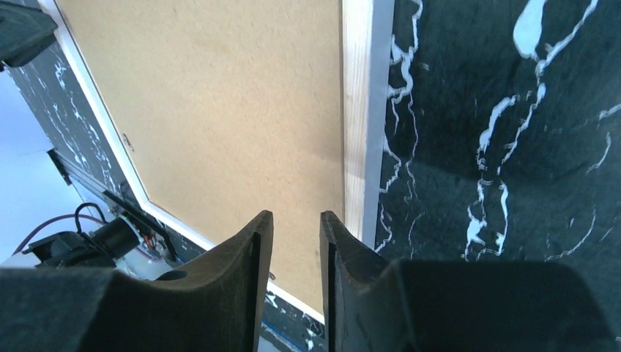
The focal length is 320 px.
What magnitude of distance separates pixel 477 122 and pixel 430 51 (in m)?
0.04

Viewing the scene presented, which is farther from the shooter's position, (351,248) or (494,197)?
(494,197)

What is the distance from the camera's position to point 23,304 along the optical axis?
31mm

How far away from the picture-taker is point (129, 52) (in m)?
0.25

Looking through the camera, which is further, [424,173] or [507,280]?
[424,173]

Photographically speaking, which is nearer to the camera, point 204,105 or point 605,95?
point 605,95

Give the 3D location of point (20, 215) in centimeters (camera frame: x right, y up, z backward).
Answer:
(-62.9, -7.8, -67.9)

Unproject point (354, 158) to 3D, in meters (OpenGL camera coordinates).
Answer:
(0.023, 0.011, -0.167)

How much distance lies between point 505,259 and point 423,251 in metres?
0.04

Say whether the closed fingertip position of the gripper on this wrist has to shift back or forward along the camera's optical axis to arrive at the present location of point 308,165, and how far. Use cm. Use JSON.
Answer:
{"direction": "forward", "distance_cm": 4.5}

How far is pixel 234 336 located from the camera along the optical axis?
0.07 meters

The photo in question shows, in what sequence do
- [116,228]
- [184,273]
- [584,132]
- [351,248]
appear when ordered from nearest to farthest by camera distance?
1. [184,273]
2. [351,248]
3. [584,132]
4. [116,228]

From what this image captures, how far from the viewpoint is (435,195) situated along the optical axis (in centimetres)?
17.0

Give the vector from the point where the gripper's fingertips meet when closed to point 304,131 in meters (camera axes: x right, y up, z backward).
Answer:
(0.004, 0.045, -0.033)

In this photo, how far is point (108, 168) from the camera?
0.50m

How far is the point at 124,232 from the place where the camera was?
1.750 ft

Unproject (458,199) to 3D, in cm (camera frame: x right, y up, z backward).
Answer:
(7.6, -1.1, -16.3)

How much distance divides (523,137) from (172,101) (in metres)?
0.24

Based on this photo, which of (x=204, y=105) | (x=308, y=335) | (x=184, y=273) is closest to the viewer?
(x=184, y=273)

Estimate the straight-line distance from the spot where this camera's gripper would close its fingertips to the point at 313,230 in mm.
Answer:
81

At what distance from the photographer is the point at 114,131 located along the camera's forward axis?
36.1 centimetres

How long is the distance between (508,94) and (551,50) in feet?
0.07

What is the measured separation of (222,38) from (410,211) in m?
0.15

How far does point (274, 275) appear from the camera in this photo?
302 mm

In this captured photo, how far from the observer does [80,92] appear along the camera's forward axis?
15.81 inches

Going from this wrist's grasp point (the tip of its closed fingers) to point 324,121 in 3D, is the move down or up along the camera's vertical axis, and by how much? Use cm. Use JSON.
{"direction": "up", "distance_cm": 4.8}
